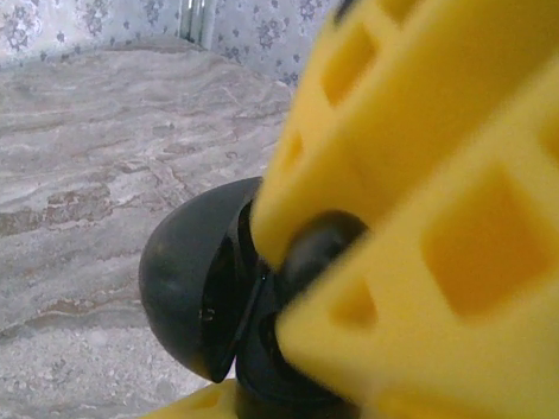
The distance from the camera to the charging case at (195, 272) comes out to 6.9 centimeters.
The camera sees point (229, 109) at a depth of 57.8 centimeters.
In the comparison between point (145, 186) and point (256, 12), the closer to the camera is point (145, 186).
